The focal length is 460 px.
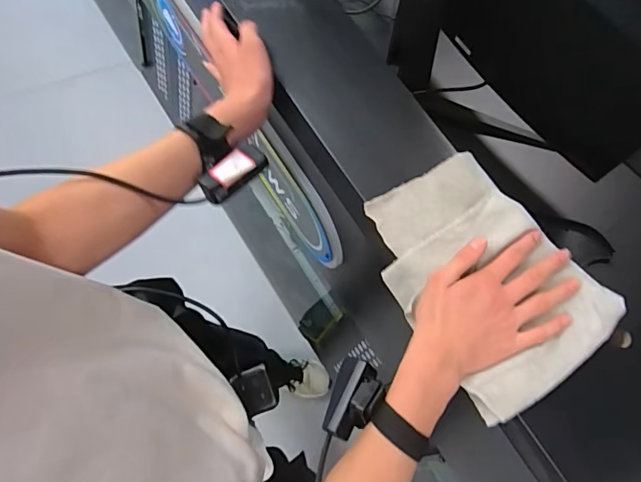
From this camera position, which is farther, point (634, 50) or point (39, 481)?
point (634, 50)

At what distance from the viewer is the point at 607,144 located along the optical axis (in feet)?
1.986

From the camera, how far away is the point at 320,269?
4.215 ft

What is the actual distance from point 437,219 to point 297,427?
930mm

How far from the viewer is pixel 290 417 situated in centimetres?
125.4

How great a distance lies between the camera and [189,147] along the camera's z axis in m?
0.486

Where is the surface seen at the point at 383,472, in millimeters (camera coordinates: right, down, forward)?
(56, 196, 393)

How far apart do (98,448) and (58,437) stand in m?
0.028

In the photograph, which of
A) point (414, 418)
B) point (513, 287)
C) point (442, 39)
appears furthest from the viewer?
point (442, 39)

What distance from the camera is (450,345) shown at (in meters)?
0.412

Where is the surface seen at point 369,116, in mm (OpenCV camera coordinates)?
(65, -157, 579)

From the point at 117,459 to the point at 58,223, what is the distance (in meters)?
0.200

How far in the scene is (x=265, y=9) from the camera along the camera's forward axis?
590mm

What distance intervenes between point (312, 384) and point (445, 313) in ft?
3.308

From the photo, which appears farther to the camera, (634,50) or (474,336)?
(634,50)

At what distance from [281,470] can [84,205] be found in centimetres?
48.1

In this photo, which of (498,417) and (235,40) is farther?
(235,40)

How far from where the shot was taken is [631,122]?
0.550 metres

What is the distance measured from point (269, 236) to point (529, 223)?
0.899 m

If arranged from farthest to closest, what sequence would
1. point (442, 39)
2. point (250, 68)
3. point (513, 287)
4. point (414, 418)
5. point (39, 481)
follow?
point (442, 39) → point (250, 68) → point (513, 287) → point (414, 418) → point (39, 481)

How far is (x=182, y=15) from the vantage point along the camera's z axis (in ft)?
2.259

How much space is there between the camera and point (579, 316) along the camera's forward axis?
43.6cm

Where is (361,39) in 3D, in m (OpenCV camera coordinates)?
(0.055, -0.257, 0.582)
